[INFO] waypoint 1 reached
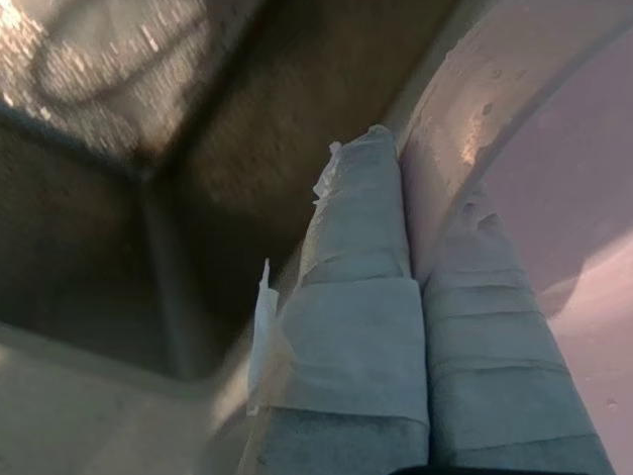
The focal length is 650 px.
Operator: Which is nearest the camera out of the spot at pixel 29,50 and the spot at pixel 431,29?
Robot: spot at pixel 431,29
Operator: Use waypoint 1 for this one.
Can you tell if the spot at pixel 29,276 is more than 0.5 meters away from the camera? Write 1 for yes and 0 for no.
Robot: 0
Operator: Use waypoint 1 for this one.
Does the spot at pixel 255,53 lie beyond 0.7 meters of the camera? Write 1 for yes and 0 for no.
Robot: 0
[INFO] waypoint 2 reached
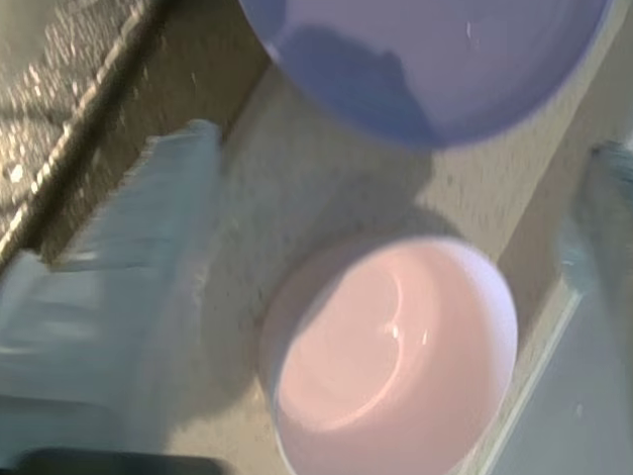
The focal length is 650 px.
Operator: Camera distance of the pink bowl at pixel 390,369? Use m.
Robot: 0.332
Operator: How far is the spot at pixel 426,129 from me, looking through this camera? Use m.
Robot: 0.278
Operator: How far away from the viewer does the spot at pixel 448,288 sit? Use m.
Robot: 0.299
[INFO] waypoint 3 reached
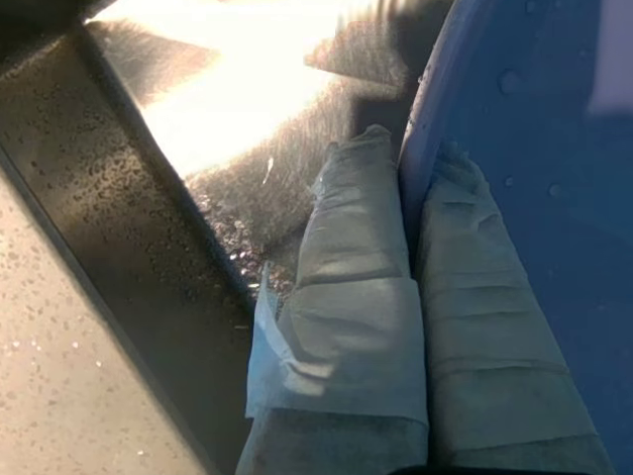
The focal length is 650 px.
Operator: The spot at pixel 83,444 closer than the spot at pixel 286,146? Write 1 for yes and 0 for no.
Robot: 1
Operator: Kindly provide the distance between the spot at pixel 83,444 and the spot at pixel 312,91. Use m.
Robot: 0.309
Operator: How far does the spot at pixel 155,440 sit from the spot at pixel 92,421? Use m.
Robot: 0.033
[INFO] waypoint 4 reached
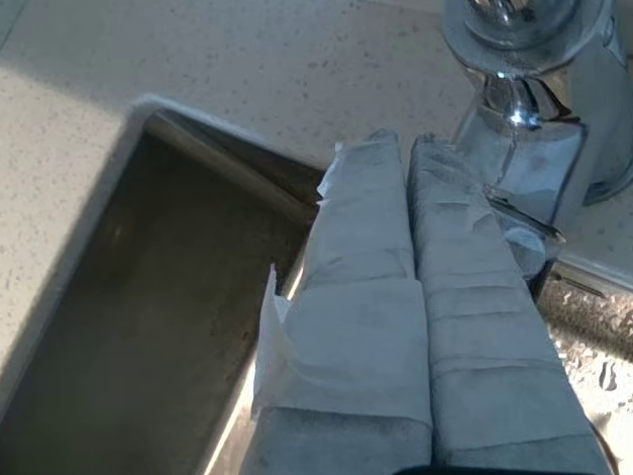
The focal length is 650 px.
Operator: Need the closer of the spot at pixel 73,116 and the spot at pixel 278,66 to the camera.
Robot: spot at pixel 278,66
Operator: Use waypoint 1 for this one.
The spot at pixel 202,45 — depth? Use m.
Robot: 0.431
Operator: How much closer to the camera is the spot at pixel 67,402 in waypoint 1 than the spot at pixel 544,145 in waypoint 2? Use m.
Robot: 0.069
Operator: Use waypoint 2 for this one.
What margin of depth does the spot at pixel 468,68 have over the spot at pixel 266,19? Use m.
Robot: 0.058
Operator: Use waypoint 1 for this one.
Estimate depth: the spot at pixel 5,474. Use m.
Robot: 0.267
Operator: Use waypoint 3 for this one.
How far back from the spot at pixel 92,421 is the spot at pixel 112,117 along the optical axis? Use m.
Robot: 0.166
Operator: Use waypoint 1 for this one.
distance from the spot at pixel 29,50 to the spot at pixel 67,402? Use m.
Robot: 0.240
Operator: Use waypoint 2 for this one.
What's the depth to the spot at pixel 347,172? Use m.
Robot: 0.296
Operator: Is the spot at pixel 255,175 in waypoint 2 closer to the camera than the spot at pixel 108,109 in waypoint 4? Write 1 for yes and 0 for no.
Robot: 1
